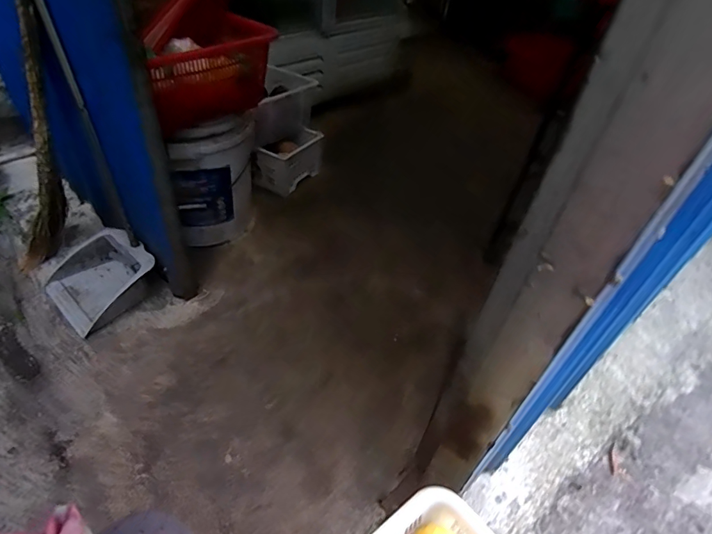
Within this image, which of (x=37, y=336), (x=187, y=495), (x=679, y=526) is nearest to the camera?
(x=187, y=495)

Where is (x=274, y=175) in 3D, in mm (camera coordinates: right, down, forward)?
(-316, -348, 1533)

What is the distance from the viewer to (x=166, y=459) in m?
0.811

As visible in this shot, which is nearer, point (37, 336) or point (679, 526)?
point (679, 526)

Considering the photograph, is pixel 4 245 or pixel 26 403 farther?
pixel 4 245

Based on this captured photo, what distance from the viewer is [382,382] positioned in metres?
0.996

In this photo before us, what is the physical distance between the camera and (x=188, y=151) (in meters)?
1.035

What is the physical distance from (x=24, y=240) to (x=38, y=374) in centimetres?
52.6

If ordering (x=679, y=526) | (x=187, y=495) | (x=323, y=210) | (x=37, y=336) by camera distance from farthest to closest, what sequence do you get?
(x=323, y=210) > (x=37, y=336) > (x=679, y=526) > (x=187, y=495)

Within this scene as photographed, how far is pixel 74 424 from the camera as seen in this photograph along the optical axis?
874 mm

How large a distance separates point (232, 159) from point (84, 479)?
85.7 centimetres

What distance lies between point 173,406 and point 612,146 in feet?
3.022

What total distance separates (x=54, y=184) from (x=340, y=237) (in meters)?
0.850

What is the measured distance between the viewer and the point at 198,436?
0.853m

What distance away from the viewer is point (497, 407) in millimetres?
505

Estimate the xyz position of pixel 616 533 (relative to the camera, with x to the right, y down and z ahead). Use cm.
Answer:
(50.8, 52.5, 85.8)

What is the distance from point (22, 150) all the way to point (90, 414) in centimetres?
134.6

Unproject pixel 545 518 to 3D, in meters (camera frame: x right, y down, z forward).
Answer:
(0.370, 0.499, 0.850)

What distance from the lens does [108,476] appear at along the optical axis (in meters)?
0.783

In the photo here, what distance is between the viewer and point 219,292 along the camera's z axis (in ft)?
3.813

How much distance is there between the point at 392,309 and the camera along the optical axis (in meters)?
1.202

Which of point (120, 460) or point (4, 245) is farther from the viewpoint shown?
point (4, 245)

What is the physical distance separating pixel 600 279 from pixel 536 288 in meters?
0.055
